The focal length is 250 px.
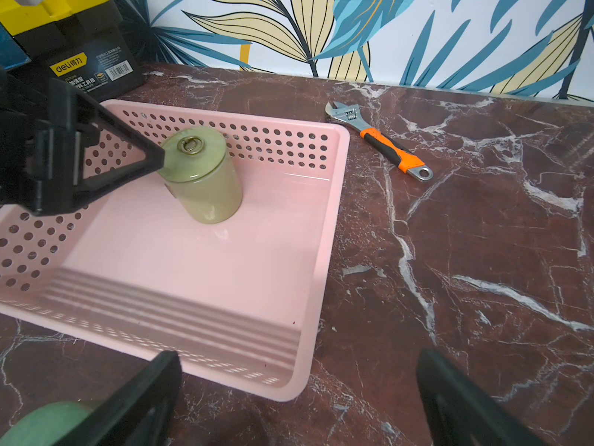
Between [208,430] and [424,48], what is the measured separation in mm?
583

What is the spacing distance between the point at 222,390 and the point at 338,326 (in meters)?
0.127

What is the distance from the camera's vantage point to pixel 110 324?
27.6 centimetres

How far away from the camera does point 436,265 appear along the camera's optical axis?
289mm

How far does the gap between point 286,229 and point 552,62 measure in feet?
1.647

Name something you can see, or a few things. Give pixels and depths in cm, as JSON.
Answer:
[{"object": "wrench", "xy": [378, 141], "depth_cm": 37.1}, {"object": "table", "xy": [487, 270], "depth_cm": 28.3}]

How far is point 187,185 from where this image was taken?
0.263 meters

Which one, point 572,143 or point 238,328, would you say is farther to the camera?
point 572,143

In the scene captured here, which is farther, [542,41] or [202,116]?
[542,41]

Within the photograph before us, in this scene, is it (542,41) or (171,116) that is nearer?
(171,116)

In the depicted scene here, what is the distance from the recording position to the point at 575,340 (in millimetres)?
246

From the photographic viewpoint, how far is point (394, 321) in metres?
0.262

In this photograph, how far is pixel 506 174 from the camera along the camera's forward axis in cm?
34.5

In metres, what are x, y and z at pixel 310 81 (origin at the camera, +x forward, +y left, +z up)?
(0.474, -0.026, 0.250)

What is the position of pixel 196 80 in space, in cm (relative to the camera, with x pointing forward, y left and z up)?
(49.9, 20.1, 26.7)

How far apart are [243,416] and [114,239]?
0.258 metres

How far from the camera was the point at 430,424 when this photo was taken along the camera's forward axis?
0.290 ft

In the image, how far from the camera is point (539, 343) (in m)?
0.246
